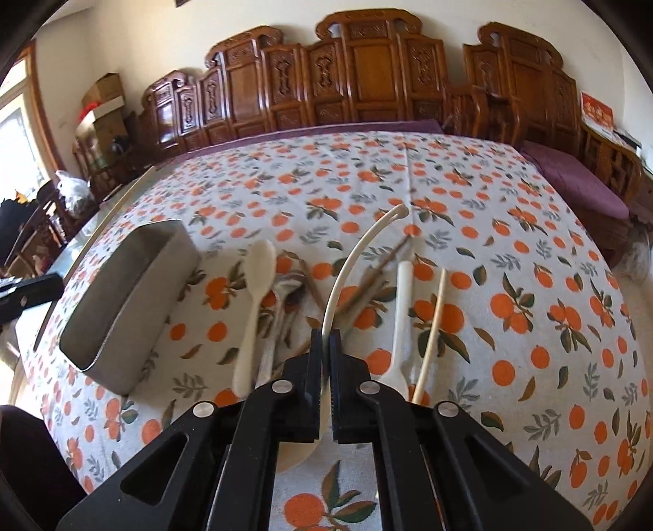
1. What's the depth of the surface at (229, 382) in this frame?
approximately 17.4 cm
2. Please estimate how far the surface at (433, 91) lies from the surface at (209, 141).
approximately 130.6 cm
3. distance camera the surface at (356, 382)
approximately 8.6 cm
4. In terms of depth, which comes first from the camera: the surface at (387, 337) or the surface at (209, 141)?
the surface at (387, 337)
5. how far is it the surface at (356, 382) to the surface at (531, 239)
approximately 28.5 cm
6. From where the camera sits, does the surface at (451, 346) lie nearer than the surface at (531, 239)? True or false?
true
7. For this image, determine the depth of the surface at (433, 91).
approximately 85.7 cm
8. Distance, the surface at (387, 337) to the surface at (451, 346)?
approximately 5.1 cm
